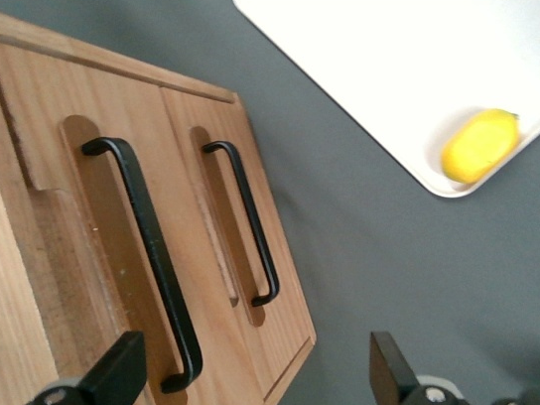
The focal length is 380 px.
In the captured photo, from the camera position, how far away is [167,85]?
14.59 inches

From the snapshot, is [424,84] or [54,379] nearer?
[54,379]

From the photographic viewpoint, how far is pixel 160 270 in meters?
0.234

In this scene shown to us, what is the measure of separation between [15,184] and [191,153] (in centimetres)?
17.6

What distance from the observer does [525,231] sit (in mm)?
397

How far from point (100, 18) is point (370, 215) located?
1.613 feet

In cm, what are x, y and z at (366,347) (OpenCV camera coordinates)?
(12.4, 18.7, 48.4)

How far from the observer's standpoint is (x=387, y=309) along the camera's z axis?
0.467 meters

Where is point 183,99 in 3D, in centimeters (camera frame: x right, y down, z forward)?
(-8.6, -10.2, 38.4)

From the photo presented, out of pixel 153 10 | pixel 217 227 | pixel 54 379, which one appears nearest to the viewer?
pixel 54 379

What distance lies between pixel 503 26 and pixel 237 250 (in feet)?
1.154

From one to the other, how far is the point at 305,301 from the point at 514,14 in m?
0.397

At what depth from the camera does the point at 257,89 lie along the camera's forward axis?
1.630ft

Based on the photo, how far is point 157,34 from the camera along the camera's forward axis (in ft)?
1.786

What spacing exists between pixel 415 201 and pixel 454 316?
0.467 feet

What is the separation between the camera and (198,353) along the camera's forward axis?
0.241 m

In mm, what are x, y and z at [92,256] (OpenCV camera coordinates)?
(-109, 33, 236)

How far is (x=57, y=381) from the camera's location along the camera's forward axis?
7.73 inches

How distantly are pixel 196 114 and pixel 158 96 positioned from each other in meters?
0.055

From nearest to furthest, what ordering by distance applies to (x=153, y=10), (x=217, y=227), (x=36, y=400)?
(x=36, y=400)
(x=217, y=227)
(x=153, y=10)

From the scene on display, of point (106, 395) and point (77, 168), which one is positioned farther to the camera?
point (77, 168)

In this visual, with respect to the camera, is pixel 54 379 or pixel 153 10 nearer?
pixel 54 379

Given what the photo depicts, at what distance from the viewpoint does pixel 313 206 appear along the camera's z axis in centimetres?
48.8
